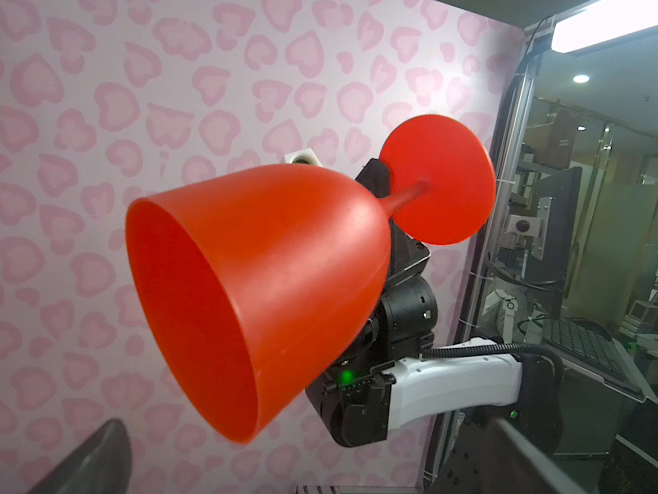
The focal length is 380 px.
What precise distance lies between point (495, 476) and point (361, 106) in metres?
0.688

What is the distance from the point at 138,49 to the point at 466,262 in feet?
2.367

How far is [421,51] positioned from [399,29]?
0.059m

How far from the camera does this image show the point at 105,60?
0.569 m

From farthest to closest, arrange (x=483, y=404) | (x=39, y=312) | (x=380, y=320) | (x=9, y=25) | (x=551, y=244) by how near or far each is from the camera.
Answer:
(x=551, y=244) → (x=39, y=312) → (x=9, y=25) → (x=483, y=404) → (x=380, y=320)

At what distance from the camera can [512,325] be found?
0.835m

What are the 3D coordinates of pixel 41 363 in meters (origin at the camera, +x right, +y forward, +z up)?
(-0.489, 0.618, -0.184)

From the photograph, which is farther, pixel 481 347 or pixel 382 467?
pixel 382 467

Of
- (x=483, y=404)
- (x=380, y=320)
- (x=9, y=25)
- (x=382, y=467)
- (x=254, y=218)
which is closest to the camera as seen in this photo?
(x=254, y=218)

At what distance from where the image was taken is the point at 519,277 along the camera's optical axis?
2.577 feet

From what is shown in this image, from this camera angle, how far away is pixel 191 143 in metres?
0.633

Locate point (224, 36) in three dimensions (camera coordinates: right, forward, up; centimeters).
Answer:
(-18.0, 61.9, 33.8)

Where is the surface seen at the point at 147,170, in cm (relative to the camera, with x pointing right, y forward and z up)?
(-31.0, 61.9, 12.3)

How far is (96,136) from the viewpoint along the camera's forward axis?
584mm

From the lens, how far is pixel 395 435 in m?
0.849

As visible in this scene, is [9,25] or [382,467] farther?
[382,467]

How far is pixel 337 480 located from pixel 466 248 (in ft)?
1.728

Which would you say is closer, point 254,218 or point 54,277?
point 254,218

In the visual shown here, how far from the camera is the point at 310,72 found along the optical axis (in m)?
0.675

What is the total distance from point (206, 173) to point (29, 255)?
307 millimetres

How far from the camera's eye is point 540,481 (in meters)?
0.077

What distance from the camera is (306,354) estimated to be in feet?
0.410

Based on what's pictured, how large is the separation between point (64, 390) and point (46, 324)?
0.114 meters
